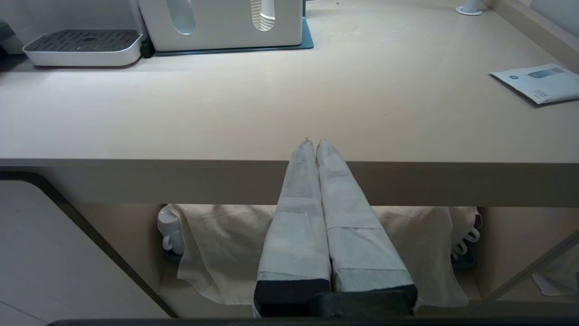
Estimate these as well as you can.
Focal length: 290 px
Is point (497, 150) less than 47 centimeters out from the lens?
yes
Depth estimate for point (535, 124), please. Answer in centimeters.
39.2
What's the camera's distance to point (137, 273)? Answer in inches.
24.9
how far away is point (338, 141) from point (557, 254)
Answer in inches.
19.2
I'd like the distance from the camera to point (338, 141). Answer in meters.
0.370
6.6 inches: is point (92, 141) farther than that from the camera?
yes
